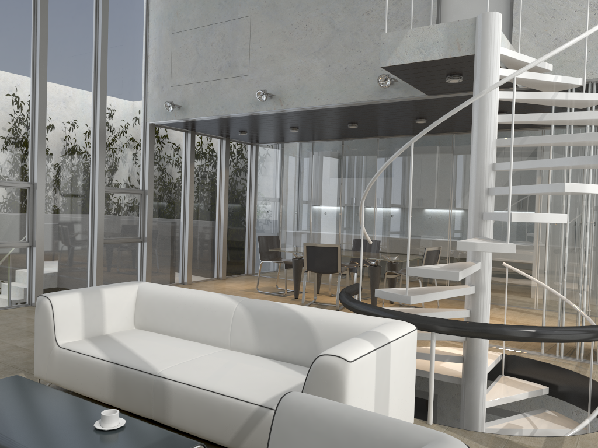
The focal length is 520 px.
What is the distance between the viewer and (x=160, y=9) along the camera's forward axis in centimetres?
809

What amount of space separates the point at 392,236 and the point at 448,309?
475 cm

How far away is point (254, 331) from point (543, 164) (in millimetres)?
2411

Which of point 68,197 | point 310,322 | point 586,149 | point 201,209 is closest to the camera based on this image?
point 310,322

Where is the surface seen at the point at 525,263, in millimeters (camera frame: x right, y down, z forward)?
(3404, 602, 7790)

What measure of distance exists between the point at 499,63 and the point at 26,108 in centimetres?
574

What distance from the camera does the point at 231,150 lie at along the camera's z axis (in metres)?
10.1

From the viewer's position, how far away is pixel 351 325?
3200 mm

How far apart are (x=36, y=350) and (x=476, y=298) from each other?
339 centimetres

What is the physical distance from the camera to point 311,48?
259 inches

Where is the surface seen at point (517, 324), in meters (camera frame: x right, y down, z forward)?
(2.78, 1.28, 6.60)

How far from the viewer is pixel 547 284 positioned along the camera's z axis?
5.19 meters

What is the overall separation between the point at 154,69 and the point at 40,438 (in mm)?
6984

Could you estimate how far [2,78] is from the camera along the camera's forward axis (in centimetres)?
644

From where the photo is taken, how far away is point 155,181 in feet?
28.0

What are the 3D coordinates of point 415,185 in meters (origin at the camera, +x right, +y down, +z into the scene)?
(1.95, -0.65, 8.69)

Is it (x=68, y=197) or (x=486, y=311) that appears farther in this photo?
(x=68, y=197)

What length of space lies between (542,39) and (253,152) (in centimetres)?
640

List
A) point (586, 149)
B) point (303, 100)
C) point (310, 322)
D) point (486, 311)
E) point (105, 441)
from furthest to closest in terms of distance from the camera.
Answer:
point (303, 100), point (586, 149), point (486, 311), point (310, 322), point (105, 441)

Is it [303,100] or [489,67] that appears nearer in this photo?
[489,67]

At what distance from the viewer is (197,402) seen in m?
2.89

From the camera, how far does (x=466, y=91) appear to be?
553 cm

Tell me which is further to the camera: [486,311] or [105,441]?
[486,311]
